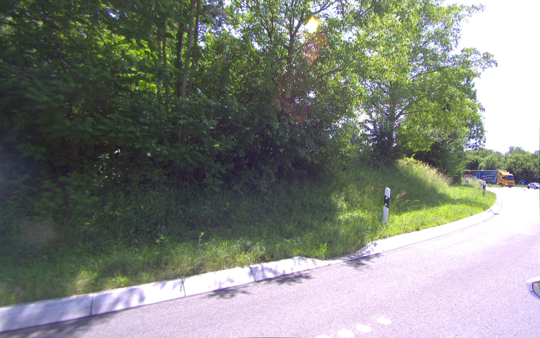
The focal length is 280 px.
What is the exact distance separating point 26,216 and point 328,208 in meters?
7.90

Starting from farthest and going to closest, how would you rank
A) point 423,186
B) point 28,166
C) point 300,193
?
point 423,186 → point 300,193 → point 28,166

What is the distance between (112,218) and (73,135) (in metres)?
1.94

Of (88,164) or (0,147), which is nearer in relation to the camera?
(0,147)

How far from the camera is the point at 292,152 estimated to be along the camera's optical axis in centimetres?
947

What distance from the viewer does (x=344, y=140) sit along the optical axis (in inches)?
483

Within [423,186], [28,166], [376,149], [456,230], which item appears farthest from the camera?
[376,149]

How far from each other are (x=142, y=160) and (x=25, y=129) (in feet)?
8.26

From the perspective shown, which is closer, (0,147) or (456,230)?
(0,147)

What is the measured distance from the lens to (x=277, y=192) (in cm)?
941

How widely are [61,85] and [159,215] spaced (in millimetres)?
3224

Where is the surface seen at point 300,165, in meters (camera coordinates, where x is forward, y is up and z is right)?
(11.61, 0.21, 1.18)

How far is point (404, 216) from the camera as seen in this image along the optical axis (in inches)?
280

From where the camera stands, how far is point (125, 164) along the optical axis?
7.60 meters

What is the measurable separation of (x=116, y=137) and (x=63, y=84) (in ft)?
4.40

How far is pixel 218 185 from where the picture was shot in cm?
851

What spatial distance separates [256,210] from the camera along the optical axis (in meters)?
8.32

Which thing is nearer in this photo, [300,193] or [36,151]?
[36,151]

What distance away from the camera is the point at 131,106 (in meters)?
6.43

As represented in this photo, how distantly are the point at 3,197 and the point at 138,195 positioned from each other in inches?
104

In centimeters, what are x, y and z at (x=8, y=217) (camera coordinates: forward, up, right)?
(563, -90, -537)

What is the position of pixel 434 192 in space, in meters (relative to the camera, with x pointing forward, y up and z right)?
(16.72, -1.26, 9.81)

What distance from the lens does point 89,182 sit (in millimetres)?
6640
